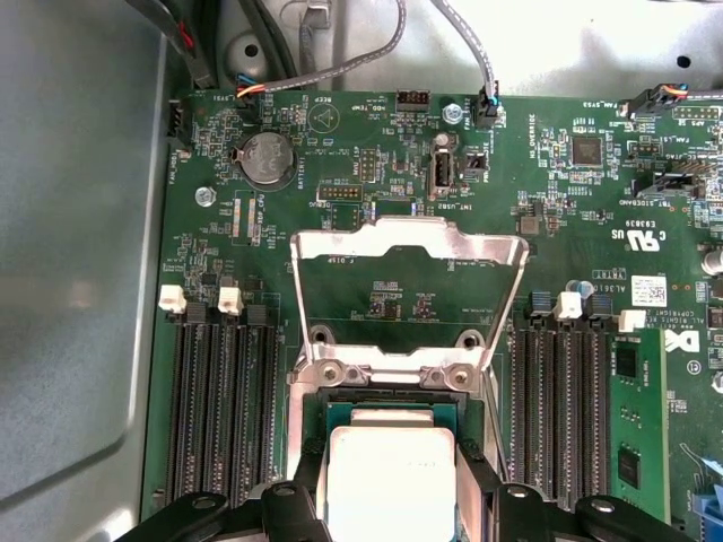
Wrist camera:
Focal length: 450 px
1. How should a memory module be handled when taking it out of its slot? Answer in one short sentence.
Release the latches at the ends of the slot, then lift the module straight out by its edges.
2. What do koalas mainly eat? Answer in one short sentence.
Koalas mainly eat eucalyptus leaves.
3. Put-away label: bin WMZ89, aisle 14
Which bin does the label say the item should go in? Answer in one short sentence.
It should go in bin WMZ89.
4. Do you think the point at (449, 17) or the point at (589, 260) is closer to the camera?
the point at (449, 17)
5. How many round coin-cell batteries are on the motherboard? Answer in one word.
One
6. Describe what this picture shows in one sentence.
A gripper is over a processor socket on a green Dell motherboard inside a metal case, with its metal socket frame raised and memory slots on both sides.
